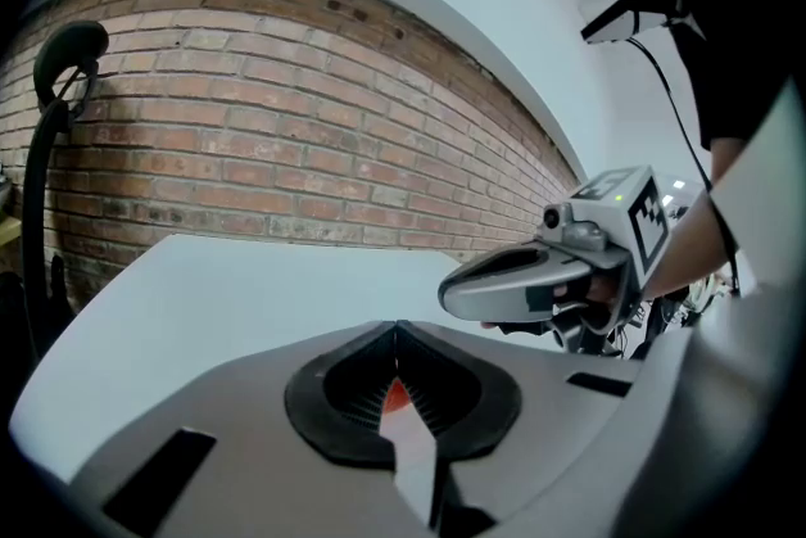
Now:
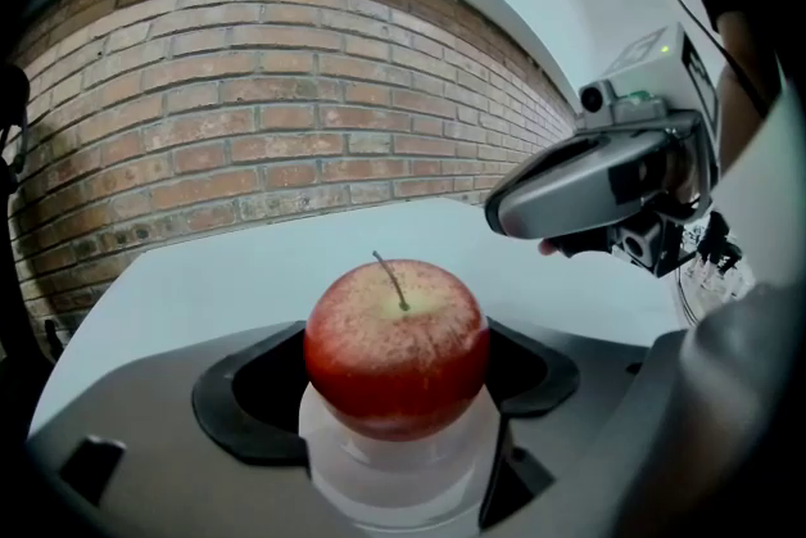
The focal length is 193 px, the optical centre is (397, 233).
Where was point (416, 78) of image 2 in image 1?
[440, 149]
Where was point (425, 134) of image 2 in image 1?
[437, 196]
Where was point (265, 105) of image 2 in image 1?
[312, 147]
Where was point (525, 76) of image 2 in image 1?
[539, 154]
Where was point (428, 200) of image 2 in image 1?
[426, 253]
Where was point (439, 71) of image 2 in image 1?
[461, 144]
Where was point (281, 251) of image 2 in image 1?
[300, 272]
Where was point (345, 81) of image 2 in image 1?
[382, 142]
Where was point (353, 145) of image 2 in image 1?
[376, 196]
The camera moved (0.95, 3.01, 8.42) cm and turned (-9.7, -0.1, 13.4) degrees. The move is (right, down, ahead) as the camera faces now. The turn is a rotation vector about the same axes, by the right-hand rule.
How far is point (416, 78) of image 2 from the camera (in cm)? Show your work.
In image 1: (440, 149)
Lens distortion: too large to triangulate
Depth ~ 43.4 cm
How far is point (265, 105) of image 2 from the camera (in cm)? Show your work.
In image 1: (312, 147)
Lens distortion: too large to triangulate
Depth ~ 28.9 cm
